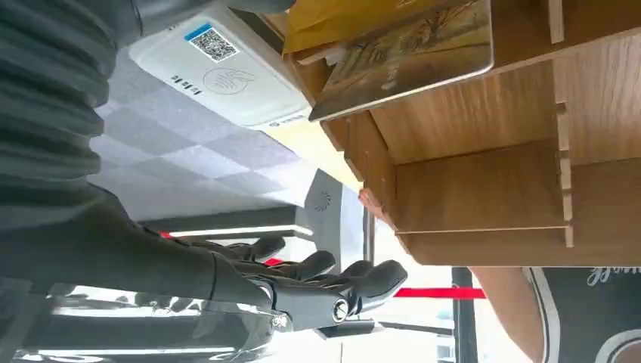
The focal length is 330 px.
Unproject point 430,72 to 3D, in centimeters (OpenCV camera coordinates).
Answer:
(3.0, -3.0, 8.8)

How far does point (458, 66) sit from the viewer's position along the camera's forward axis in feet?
0.27

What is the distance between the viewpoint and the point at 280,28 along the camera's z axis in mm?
212

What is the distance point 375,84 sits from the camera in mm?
100

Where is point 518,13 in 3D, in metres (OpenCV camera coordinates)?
(0.078, -0.067, 0.128)

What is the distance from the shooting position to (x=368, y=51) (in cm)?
12.3

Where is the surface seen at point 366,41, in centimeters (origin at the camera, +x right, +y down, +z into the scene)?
(1.9, -5.7, 13.1)

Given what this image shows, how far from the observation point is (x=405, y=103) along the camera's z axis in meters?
0.20

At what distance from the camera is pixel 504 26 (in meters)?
0.13

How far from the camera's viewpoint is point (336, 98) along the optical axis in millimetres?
107

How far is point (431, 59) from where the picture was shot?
93 millimetres

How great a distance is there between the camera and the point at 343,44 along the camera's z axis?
0.14 m
